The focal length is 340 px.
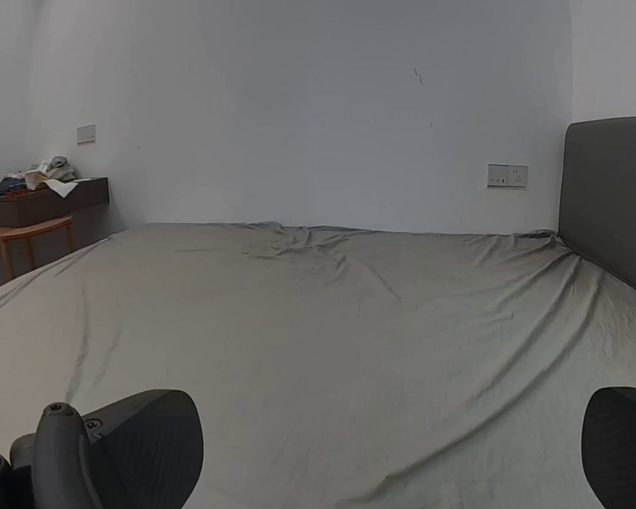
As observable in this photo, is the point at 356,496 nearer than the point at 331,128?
Yes

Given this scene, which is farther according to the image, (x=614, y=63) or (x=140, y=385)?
(x=614, y=63)

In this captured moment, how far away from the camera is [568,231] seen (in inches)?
42.36

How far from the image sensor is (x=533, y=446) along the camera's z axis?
0.333 meters

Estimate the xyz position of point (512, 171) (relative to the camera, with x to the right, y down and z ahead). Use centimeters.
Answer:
(78.3, -33.6, 119.5)

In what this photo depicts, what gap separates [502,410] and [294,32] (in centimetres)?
148.3

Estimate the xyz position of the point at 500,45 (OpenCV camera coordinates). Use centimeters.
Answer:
(70.2, -85.1, 104.9)

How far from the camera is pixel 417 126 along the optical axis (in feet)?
4.081

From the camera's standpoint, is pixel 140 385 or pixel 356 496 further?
pixel 140 385

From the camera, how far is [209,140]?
1.472m

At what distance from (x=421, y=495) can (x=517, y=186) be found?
1.272 meters

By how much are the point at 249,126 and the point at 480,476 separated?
1.449m

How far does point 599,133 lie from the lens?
0.808 m

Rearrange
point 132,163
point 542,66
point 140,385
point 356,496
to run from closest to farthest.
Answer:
point 356,496 < point 140,385 < point 542,66 < point 132,163

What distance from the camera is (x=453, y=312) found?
707 millimetres

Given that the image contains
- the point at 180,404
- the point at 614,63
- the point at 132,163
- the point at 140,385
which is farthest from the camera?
the point at 132,163

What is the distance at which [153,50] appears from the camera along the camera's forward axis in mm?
1407

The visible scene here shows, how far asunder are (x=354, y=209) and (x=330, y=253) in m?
0.331

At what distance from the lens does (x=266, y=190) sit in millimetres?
1476

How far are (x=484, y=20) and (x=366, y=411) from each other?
1433 mm

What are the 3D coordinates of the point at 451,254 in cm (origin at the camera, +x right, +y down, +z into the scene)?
(44.2, 0.5, 106.8)

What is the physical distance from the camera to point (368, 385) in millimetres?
511

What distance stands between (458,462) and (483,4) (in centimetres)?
152.5
